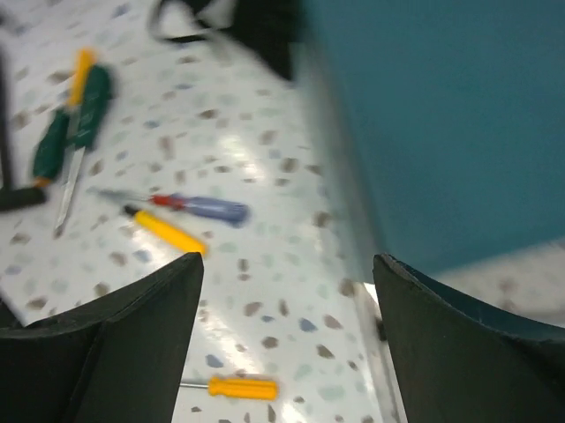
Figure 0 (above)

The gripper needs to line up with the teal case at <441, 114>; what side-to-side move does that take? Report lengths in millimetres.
102 millimeters to the right
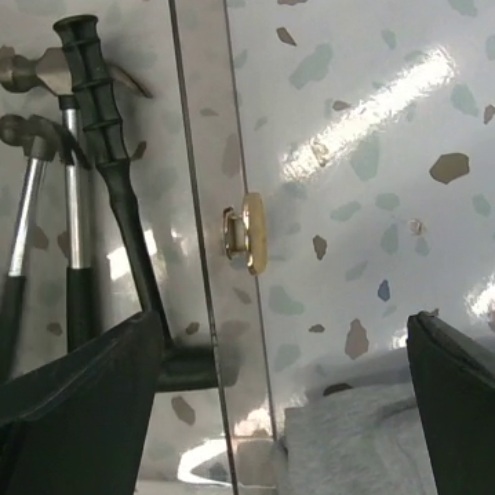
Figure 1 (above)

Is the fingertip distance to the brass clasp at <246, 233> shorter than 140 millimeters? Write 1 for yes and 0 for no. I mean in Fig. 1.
1
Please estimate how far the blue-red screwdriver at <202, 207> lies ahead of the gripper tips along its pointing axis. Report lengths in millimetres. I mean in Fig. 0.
approx. 161 millimeters
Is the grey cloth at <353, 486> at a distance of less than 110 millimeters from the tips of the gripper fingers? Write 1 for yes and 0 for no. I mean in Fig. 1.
0
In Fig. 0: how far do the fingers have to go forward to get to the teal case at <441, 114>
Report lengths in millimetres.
approx. 117 millimeters
